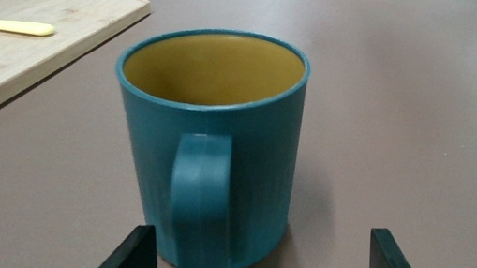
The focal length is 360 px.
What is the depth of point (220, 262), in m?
0.13
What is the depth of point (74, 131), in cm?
25.3
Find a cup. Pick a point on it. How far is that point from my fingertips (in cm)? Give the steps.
Where the fingertips would meet: at (264, 234), depth ≈ 16.4 cm
Cup: at (216, 141), depth ≈ 12.5 cm
Ahead = object depth - fingertip depth = 12.5 - 16.4 = -3.9 cm
Right of the fingertips ≈ -1.4 cm
Down from the fingertips ≈ -4.7 cm
Straight-line distance = √(ahead² + right² + down²) = √((-3.9)² + (-1.4)² + (-4.7)²) = 6.3 cm
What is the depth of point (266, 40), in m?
0.19
